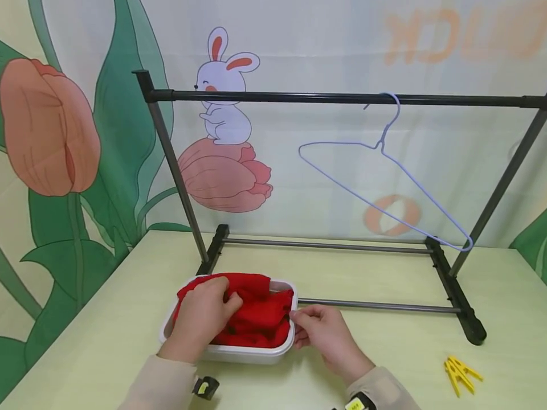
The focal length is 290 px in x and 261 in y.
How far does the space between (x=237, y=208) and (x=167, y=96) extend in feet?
1.268

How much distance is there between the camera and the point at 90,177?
0.665 metres

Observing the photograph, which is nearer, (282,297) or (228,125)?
(282,297)

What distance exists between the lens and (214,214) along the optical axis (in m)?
0.828

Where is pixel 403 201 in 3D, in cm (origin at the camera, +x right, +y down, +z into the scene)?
(32.0, -1.1, 70.3)

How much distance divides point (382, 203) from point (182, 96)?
498 millimetres

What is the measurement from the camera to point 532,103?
395mm

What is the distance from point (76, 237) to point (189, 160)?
0.289 meters

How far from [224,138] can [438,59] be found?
45.2 cm

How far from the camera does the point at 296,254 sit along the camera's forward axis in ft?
2.462

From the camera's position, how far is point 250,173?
28.13 inches

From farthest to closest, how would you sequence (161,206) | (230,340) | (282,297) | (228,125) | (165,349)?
(161,206)
(228,125)
(282,297)
(230,340)
(165,349)

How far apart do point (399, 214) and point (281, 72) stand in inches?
17.86

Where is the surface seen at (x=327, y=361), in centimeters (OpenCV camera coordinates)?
(8.1, 25.9, 43.2)

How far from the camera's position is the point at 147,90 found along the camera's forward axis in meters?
0.461

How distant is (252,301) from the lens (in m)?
0.515

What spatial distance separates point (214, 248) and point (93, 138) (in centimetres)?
38.0

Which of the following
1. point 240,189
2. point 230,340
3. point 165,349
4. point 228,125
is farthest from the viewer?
point 240,189

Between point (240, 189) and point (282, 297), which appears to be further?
point (240, 189)

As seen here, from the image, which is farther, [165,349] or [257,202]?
[257,202]

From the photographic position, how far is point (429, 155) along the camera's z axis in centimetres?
63.5

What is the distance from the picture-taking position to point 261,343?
47.1cm

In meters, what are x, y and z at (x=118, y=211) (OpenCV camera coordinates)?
(-0.386, 0.017, 0.770)
